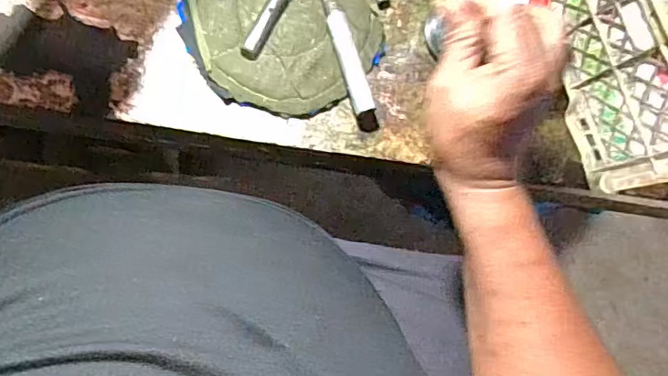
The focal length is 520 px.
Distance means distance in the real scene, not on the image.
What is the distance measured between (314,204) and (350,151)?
0.534 metres

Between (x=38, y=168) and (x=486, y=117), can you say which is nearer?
(x=486, y=117)

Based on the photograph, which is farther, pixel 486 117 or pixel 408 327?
pixel 408 327

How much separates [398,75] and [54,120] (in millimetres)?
625

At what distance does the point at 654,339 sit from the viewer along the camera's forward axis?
116.4 cm

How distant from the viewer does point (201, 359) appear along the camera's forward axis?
24.2cm

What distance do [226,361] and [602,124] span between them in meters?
0.409

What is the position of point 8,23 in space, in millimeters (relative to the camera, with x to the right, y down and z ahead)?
(-269, -136, 400)

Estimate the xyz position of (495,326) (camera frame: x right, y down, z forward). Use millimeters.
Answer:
(105, 92, 354)

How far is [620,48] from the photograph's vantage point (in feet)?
1.491

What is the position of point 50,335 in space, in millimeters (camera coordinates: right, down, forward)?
(-137, 71, 233)

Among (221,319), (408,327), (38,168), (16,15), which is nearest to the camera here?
(221,319)

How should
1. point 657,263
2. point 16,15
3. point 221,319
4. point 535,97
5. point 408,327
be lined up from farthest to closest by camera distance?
point 657,263
point 408,327
point 16,15
point 535,97
point 221,319

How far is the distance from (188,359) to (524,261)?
22.8 centimetres

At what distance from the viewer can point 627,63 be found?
45.2cm

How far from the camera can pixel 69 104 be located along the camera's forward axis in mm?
404

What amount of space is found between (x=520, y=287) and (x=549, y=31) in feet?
0.548

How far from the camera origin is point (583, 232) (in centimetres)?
112.5

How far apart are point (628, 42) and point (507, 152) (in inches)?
7.12

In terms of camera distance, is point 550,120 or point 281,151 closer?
point 550,120

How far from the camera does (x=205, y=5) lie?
1.442 ft

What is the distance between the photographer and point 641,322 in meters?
1.169

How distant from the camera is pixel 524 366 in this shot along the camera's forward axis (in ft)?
1.122
